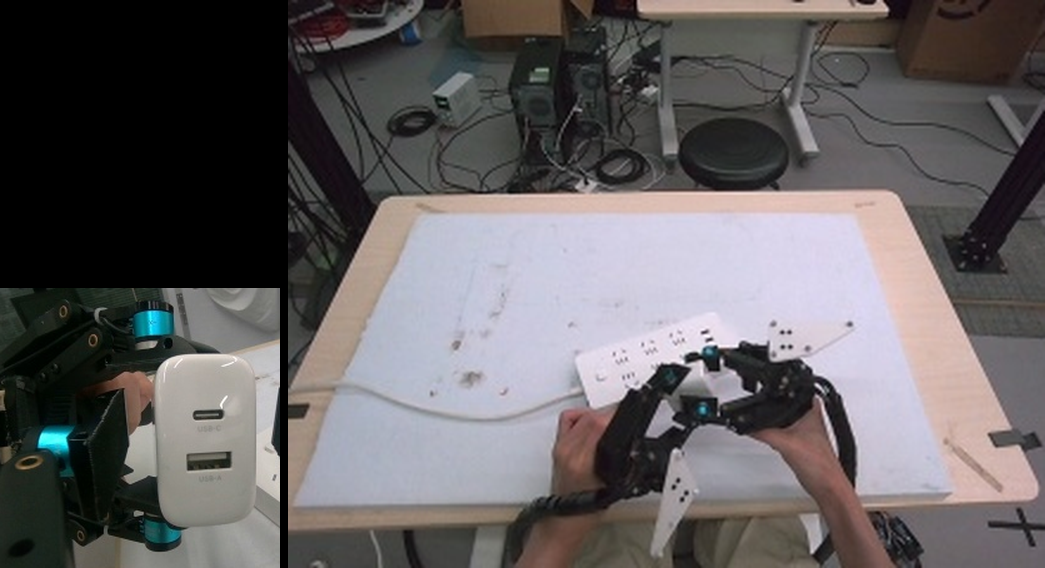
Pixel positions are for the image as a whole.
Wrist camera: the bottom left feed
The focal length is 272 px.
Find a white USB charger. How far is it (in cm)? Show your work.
Position in the image: (205, 441)
Endpoints: (205, 354), (205, 526)
Size in pixels = 526 - 354 = 172 px
True size ≈ 5.1 cm
Distance from the camera = focal length × true size / size in pixels = 272 × 5.1 / 172 = 8.1 cm
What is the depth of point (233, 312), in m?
1.626
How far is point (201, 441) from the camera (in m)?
0.078
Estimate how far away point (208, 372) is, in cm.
7.7
